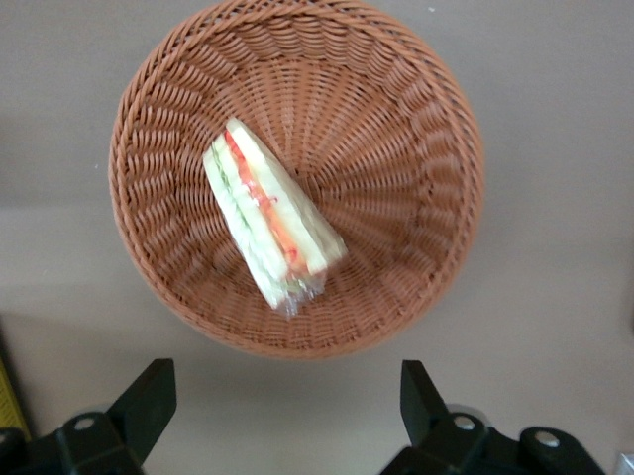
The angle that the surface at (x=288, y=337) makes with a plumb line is 35 deg.
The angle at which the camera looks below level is 71 deg.
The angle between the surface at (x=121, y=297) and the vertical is 90 deg.
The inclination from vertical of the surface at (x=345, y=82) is 76 deg.
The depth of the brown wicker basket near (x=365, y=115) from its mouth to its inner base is 4 centimeters.
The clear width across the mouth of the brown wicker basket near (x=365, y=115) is 28 centimeters.
